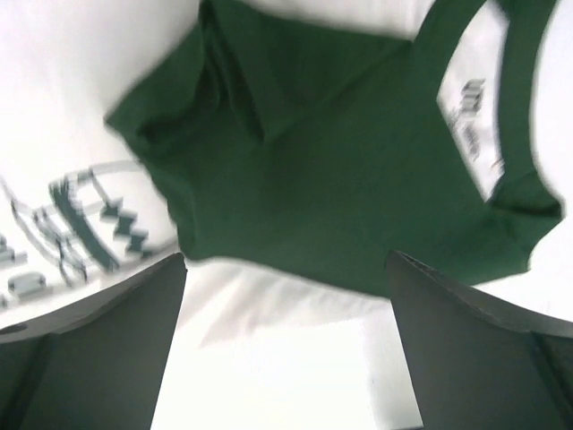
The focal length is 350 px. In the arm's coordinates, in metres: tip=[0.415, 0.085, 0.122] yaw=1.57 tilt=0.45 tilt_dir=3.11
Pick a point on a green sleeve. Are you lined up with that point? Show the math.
Green sleeve: pixel (313, 178)
Going straight down, the gripper lands at: (283, 184)
Gap right in the image ≈ 0.020 m
Gap up in the image ≈ 0.003 m
Image right, in the arm's axes = (cos(yaw), sin(yaw)) = (cos(1.57), sin(1.57)) = (0.001, 1.000)
Image up, in the arm's axes = (-sin(yaw), cos(yaw)) = (-1.000, 0.001)
Move = gap right × image right + gap up × image up = 0.020 × (0.001, 1.000) + 0.003 × (-1.000, 0.001) = (-0.003, 0.020) m
Goal = tip + move = (0.415, 0.085) + (-0.003, 0.020) = (0.412, 0.105) m
Distance to move = √((-0.003)² + 0.020²) = 0.02022 m
Lined up (within 0.02 m)? 0.02022 ≥ 0.02, so no
